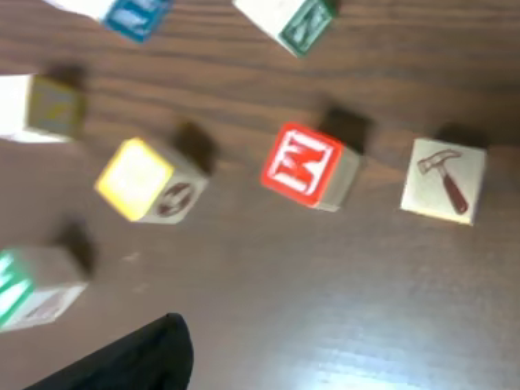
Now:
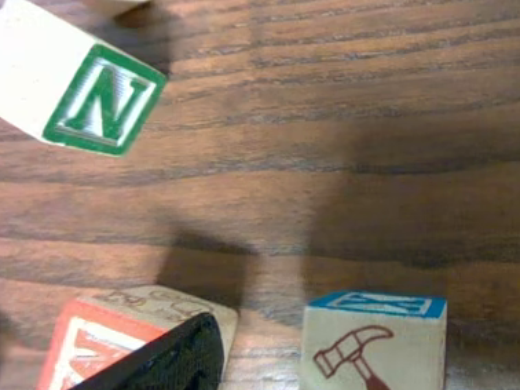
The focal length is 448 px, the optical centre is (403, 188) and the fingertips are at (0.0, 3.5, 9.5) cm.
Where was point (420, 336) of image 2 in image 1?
[474, 158]
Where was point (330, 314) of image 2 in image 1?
[428, 143]
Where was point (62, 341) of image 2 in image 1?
[280, 142]
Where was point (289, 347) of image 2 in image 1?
[392, 180]
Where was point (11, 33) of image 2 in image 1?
out of view
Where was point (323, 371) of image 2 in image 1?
[421, 170]
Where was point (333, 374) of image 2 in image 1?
[426, 172]
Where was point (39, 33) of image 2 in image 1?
out of view
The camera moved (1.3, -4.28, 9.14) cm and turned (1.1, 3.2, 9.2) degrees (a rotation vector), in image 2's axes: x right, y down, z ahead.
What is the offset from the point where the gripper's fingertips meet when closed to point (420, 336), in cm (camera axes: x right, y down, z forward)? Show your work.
In image 1: (474, 158)
Lens distortion: small
Corrected for the turn = (474, 158) rotated by (-1.1, -3.2, -9.2) degrees = (444, 158)
Shift in y = 158 - 336 = -178 px
Pixels from centre = 158 - 188 = -30 px
Depth = (focal length * move down - pixels from centre * move ahead) / shift = (448 * (-4.28) - (-30) * 9.14) / (-178) = (-1917.44 - (-274.2)) / (-178) = -1643.24 / (-178) = 9.2 cm
Right of the camera = (x - centre x) * depth / focal length = (420 - 403) * 9.2 / 448 = 0.3 cm
Down from the camera = (y - centre y) * depth / focal length = (336 - 188) * 9.2 / 448 = 3.0 cm
From the fingertips = (right, down, depth) - fingertips = (0.3, 3.0, 9.2) - (0.0, 3.5, 9.5) = (0.3, -0.5, -0.3) cm
Between the fingers? yes
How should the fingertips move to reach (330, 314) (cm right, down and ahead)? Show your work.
In image 1: (428, 143)
Lens distortion: small
Corrected for the turn = (428, 143) rotated by (-1.1, -3.2, -9.2) degrees = (396, 150)
Shift in y = 150 - 314 = -164 px
Pixels from centre = 150 - 188 = -38 px
Depth = (focal length * move down - pixels from centre * move ahead) / shift = (448 * (-4.28) - (-38) * 9.14) / (-164) = (-1917.44 - (-347.32)) / (-164) = -1570.12 / (-164) = 9.6 cm
Right of the camera = (x - centre x) * depth / focal length = (330 - 403) * 9.6 / 448 = -1.6 cm
Down from the camera = (y - centre y) * depth / focal length = (314 - 188) * 9.6 / 448 = 2.7 cm
From the fingertips = (right, down, depth) - fingertips = (-1.6, 2.7, 9.6) - (0.0, 3.5, 9.5) = (-1.6, -0.8, 0.1) cm
Between the fingers? yes
